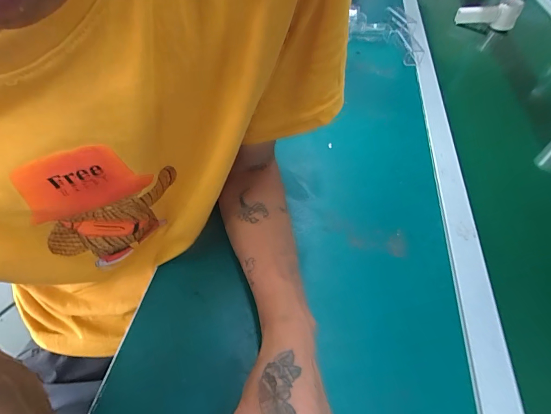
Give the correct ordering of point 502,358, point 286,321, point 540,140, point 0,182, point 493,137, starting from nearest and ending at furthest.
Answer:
point 0,182, point 286,321, point 502,358, point 540,140, point 493,137

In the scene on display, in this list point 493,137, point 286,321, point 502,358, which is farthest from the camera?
point 493,137

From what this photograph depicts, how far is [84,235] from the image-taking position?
26.0cm

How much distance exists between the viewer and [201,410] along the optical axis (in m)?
0.250

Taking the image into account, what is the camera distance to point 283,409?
212 millimetres

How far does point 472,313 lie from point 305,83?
0.302 meters

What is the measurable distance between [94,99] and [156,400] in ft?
0.795

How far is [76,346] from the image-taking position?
402 mm

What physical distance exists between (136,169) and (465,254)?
0.385 meters

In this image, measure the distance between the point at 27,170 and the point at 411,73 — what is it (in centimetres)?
73.4

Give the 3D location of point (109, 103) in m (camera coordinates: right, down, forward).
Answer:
(-0.100, -0.062, 0.182)

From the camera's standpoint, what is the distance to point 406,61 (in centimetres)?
71.3

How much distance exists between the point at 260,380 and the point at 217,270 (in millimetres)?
140

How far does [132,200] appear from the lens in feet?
0.834

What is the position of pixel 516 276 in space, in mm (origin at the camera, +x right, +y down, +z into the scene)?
(558, 162, 701)

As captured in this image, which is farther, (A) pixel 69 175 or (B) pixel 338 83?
(B) pixel 338 83

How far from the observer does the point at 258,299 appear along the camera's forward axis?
28.6cm

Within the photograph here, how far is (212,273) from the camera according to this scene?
0.342 meters

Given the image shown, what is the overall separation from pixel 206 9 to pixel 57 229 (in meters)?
0.200

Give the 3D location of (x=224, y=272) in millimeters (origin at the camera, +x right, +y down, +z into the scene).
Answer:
(-60, 76, 343)

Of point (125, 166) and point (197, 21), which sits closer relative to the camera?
point (197, 21)

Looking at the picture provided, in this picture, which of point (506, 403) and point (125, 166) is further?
point (506, 403)

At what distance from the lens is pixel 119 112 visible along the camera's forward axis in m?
0.186
